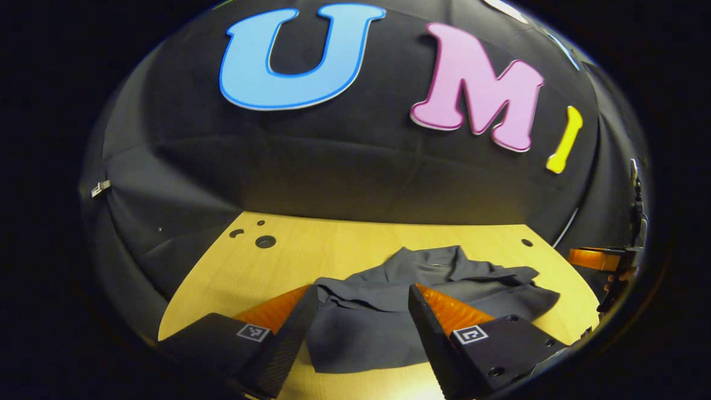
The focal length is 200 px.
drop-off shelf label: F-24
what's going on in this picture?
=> a gripper with two jaws is over a crumpled piece of dark grey fabric on a light wooden surface, with colourful letters on a black backdrop behind it.
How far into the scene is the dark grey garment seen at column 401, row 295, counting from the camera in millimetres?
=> 305 millimetres
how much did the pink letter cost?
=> there's no way to tell its price from the photo.
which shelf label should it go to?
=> it should go to shelf F-24.
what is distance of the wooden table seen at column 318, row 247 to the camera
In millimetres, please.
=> 426 millimetres
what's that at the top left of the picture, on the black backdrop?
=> a blue letter u
